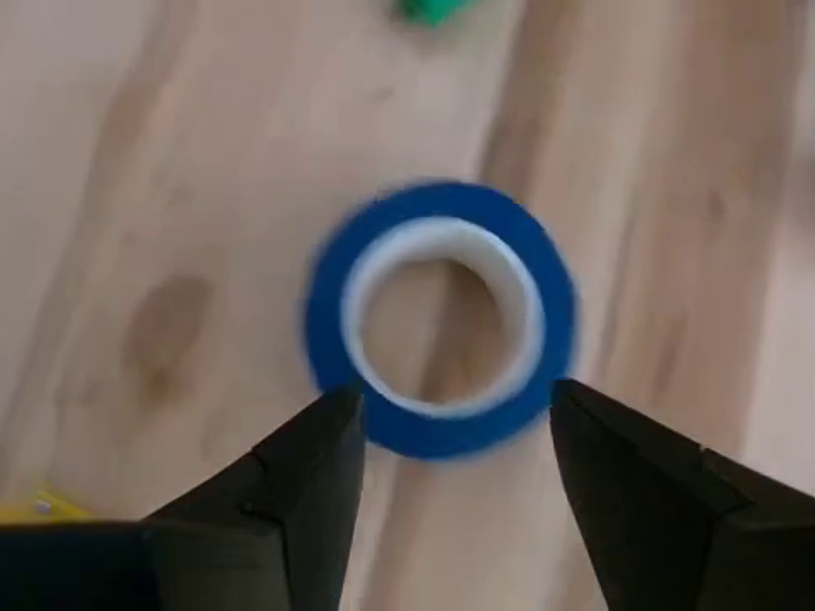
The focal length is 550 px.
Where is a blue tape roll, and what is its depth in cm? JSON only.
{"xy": [459, 221], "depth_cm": 13.5}
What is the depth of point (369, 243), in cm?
13.3
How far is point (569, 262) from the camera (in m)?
0.150
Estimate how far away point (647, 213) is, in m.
0.155
